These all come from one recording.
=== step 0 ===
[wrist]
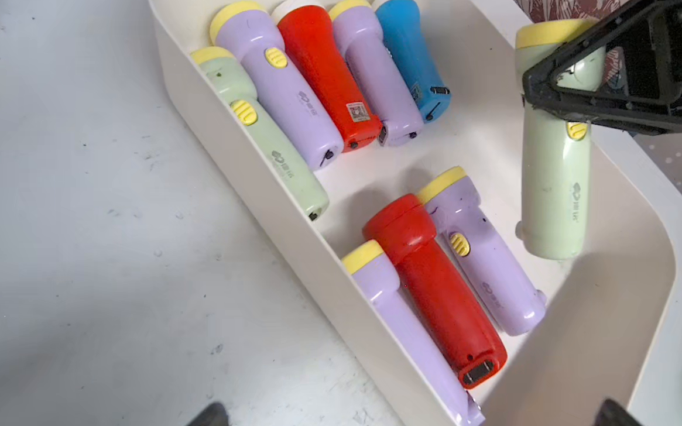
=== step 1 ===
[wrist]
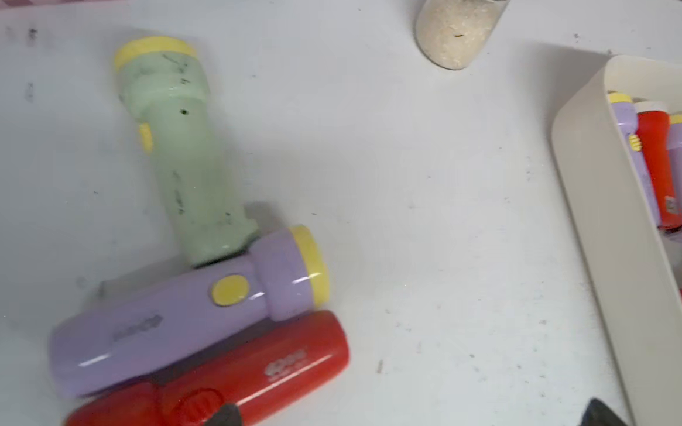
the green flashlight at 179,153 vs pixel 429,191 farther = pixel 429,191
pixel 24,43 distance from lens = 26 cm
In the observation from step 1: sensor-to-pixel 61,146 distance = 25 cm
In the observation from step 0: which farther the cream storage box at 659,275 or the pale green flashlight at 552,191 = the cream storage box
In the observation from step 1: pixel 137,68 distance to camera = 23 cm
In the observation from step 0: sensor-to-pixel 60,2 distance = 31 cm
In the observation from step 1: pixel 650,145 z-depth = 33 cm
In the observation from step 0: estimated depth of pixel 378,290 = 23 cm
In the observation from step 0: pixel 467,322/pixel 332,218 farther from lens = pixel 332,218
